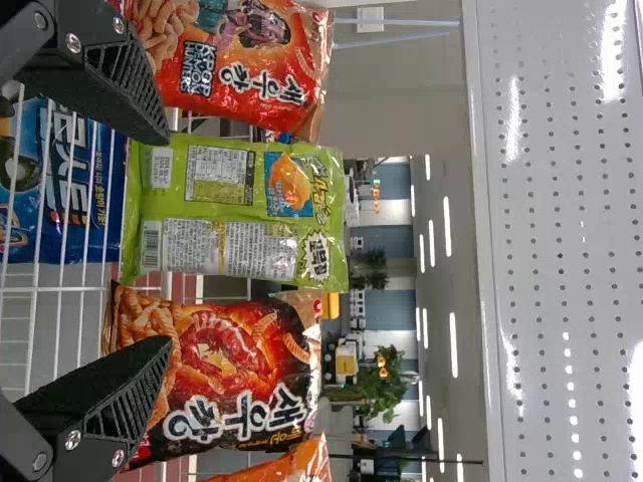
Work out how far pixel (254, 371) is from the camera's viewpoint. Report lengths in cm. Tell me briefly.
I'd say 36.3 cm.
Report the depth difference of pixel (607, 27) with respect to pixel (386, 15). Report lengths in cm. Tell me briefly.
My estimate is -127.9 cm.
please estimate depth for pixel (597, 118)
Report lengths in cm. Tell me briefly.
Roughly 40.6 cm from the viewpoint.
